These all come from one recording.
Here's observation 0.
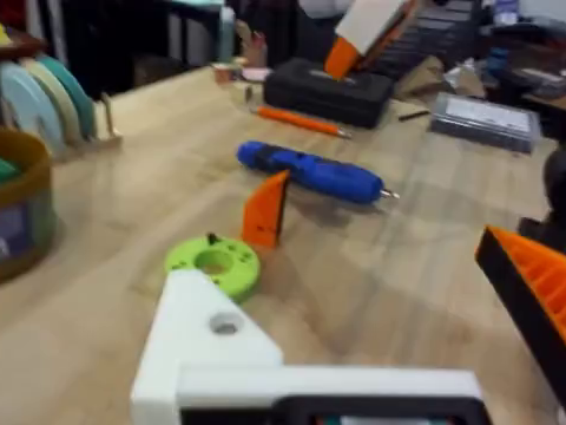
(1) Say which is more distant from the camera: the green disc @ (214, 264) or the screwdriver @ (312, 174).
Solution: The screwdriver sits farther back.
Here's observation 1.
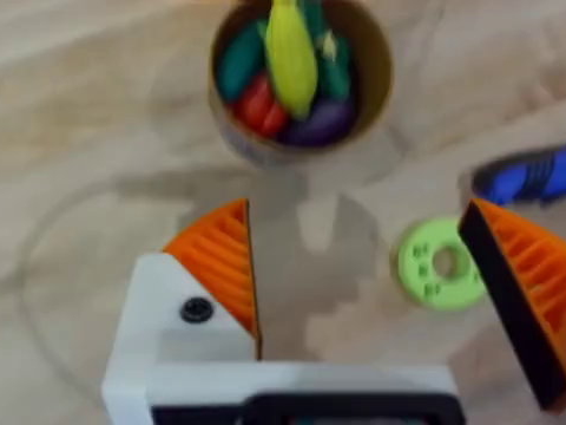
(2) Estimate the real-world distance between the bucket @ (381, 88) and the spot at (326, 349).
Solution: Somewhere around 238 mm.
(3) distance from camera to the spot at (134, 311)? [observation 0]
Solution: Looks like 368 mm.
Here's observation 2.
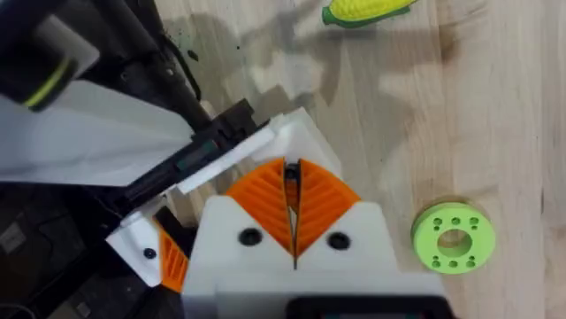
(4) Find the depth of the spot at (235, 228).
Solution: 142 mm or so.
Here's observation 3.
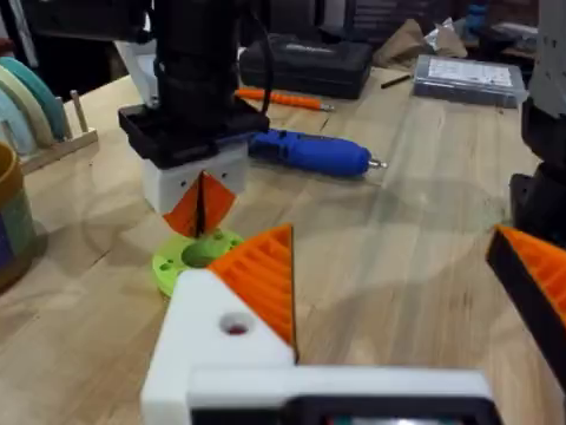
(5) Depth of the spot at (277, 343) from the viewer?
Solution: Approximately 127 mm.
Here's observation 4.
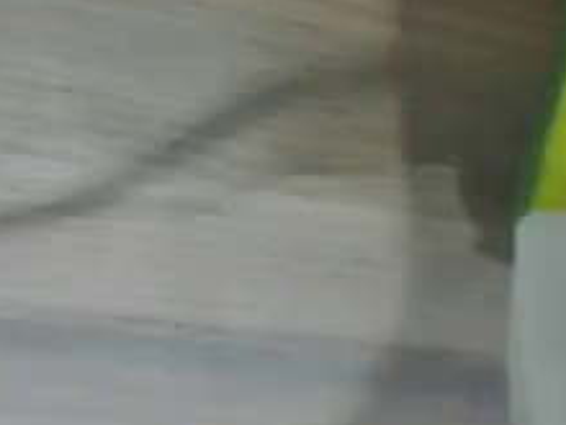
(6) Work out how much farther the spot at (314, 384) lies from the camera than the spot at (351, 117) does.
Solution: Roughly 48 mm.
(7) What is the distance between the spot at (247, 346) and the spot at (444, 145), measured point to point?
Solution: Somewhere around 68 mm.
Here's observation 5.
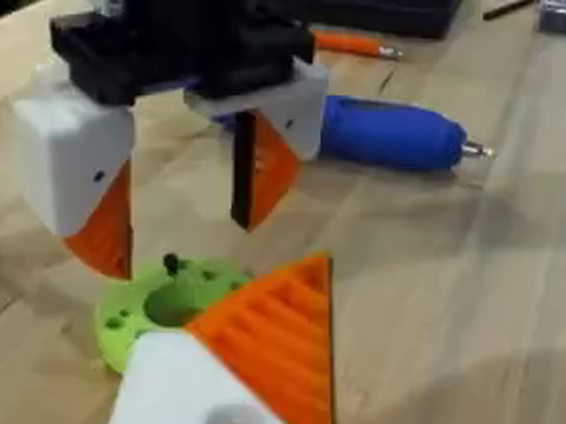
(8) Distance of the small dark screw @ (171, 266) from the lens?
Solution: Looks like 417 mm.
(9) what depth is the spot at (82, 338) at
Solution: Close to 407 mm.
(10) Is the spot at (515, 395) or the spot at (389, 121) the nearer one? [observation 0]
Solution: The spot at (515, 395) is closer to the camera.
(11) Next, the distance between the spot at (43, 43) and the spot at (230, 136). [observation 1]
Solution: Around 213 mm.
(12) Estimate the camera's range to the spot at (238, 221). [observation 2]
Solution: Maybe 147 mm.
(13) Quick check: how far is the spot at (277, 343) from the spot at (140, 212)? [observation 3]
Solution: Around 390 mm, point to point.
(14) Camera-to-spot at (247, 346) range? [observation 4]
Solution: I'd say 217 mm.
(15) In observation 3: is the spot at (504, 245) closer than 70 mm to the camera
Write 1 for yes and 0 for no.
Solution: 0
